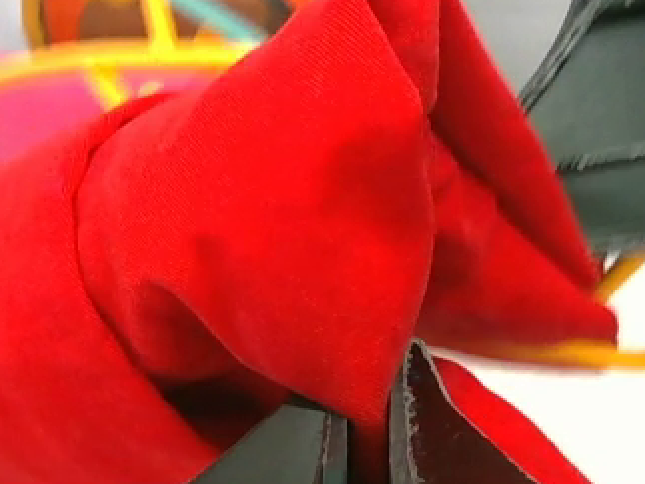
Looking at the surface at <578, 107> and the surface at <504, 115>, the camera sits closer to the surface at <504, 115>.
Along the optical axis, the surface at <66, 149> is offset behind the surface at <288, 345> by 0.051 m.
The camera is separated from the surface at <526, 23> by 0.745 m.
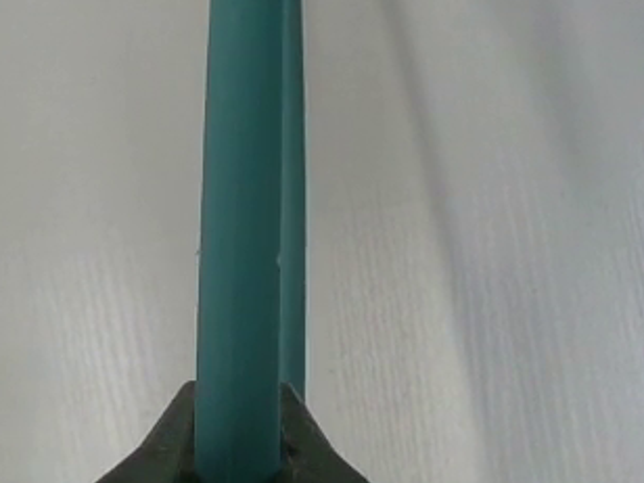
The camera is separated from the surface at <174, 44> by 0.310 m.
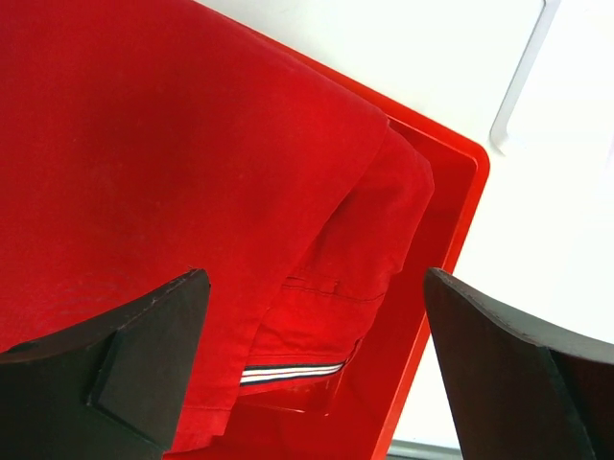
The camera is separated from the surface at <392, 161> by 0.234 m.
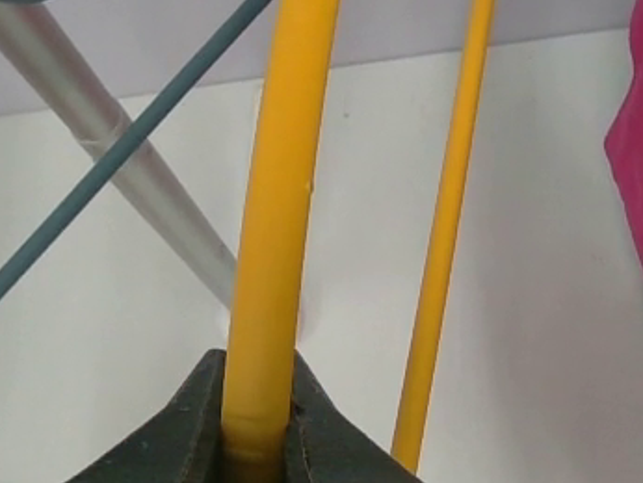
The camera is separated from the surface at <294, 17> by 0.116 m.
